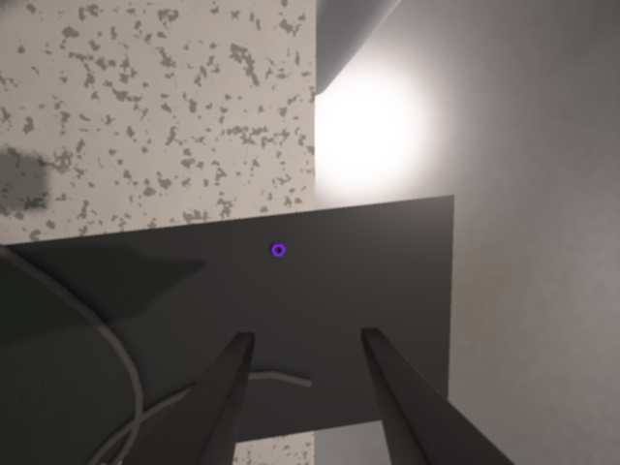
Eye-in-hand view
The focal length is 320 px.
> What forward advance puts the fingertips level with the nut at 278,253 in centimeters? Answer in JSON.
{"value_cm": 14.2}
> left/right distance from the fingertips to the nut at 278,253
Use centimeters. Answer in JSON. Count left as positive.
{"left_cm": 2.2}
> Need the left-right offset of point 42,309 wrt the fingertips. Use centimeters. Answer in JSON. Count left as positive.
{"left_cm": 21.4}
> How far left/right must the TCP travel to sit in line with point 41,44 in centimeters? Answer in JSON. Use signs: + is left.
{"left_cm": 17.5}
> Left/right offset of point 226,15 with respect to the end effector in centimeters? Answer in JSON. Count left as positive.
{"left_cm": 5.3}
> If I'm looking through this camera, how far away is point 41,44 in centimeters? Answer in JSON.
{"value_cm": 21.0}
